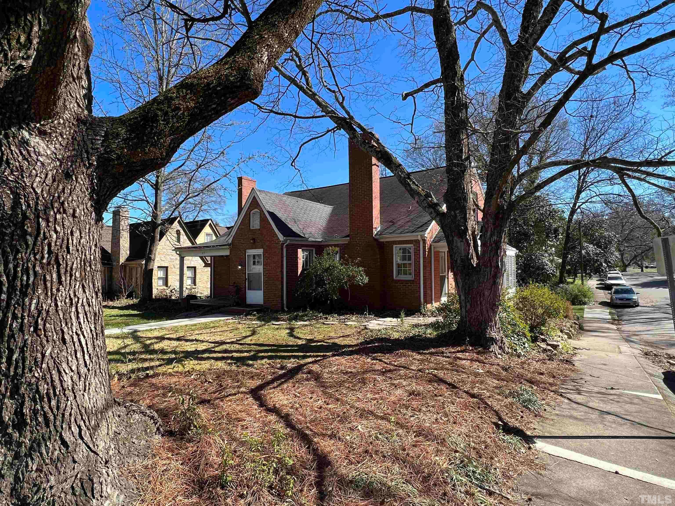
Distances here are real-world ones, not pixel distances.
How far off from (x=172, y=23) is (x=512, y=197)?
12671 millimetres

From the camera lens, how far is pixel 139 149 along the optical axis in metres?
2.84

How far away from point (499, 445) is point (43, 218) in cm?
450

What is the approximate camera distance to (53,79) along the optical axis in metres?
2.46

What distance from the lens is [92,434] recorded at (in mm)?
2578

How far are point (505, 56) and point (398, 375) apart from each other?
22.1 ft

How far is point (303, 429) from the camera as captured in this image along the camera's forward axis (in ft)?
12.0

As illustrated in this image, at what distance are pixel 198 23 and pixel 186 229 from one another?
2125 cm

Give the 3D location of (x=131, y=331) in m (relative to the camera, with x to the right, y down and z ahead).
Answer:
(-6.17, 2.34, 10.62)

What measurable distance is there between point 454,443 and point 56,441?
3354 millimetres

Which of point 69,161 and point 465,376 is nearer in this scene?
point 69,161

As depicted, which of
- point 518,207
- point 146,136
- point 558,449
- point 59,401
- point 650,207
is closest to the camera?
point 59,401

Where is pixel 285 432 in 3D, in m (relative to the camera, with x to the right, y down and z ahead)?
(-0.52, 1.79, 3.53)

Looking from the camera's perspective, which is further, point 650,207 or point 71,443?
point 650,207

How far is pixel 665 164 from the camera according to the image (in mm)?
5910

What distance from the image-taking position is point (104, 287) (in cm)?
2516

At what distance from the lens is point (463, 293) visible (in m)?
7.36

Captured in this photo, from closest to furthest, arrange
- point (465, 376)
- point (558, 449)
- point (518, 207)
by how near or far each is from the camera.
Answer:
point (558, 449) < point (465, 376) < point (518, 207)

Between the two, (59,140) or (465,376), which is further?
(465,376)

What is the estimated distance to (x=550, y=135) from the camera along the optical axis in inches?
338

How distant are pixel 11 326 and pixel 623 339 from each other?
14758 mm

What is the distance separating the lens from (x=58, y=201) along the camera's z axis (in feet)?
8.18

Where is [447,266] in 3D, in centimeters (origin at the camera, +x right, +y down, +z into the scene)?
(479, 61, 1548)
